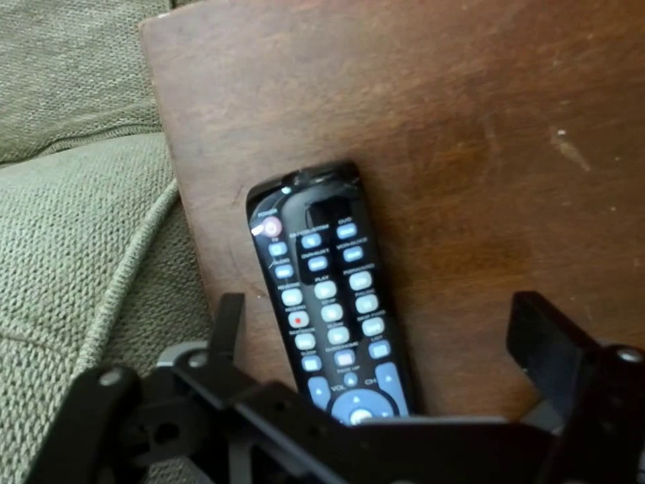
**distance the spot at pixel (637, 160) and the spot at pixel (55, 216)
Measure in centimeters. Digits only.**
24.8

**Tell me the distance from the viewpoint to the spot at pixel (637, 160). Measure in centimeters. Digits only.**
20.2

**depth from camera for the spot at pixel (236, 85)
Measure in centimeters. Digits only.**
21.7

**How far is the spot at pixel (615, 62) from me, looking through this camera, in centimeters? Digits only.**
19.6

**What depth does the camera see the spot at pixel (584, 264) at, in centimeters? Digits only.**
21.1

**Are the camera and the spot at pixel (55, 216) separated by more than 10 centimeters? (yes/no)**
yes

